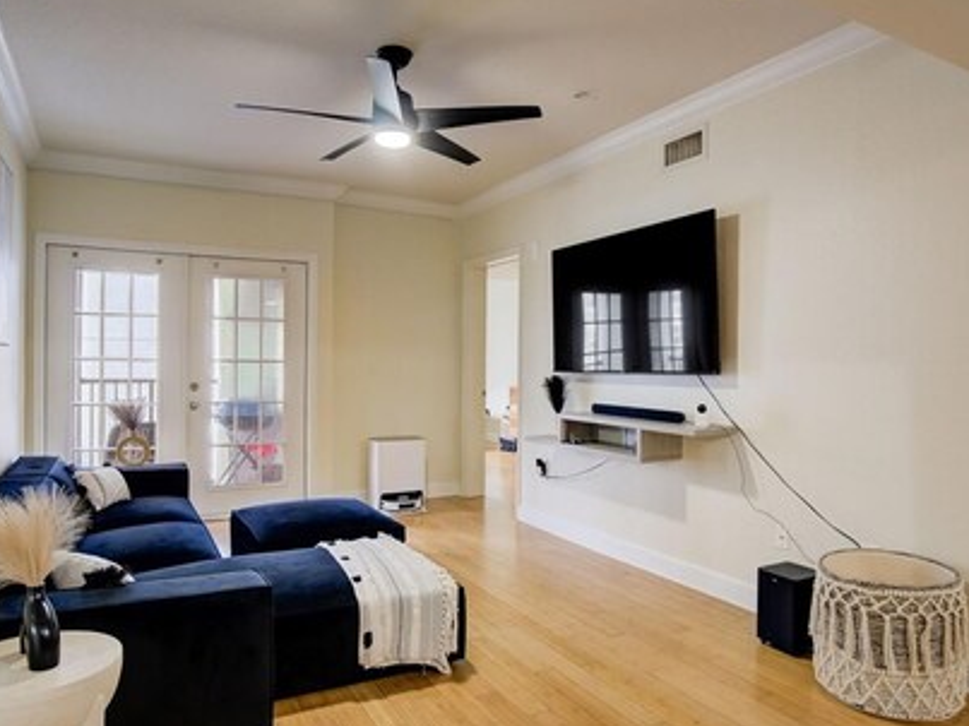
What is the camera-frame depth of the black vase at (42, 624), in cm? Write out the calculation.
Edge pixels: (39, 586), (39, 672)
Physical span parallel to the image plane ~ 20.1 cm
Span in the image = 672 - 586 = 86 px
Focal length ~ 680 px
Depth = focal length * physical span / span in the image = 680 * 20.1 / 86 = 158.9 cm
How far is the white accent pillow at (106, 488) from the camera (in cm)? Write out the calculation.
Edge pixels: (79, 467), (97, 512)
Physical span parallel to the image plane ~ 26.6 cm
Span in the image = sqrt((97 - 79)**2 + (512 - 467)**2) = 48 px
Depth = focal length * physical span / span in the image = 680 * 26.6 / 48 = 376.8 cm
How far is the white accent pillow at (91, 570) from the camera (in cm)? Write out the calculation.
Edge pixels: (50, 575), (130, 572)
Physical span parallel to the image plane ~ 24.5 cm
Span in the image = sqrt((130 - 50)**2 + (575 - 572)**2) = 80 px
Depth = focal length * physical span / span in the image = 680 * 24.5 / 80 = 208.2 cm
